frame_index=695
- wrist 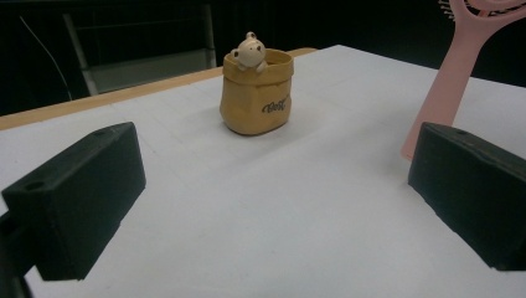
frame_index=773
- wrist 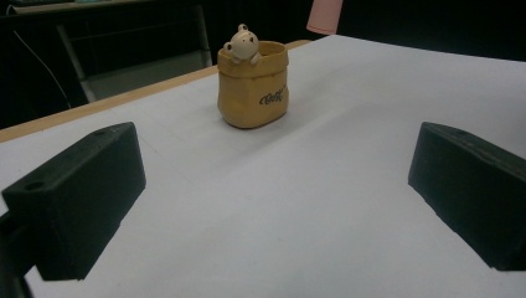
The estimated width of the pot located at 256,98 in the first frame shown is 7.3 cm.
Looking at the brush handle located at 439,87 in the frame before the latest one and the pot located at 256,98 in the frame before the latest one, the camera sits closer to the brush handle.
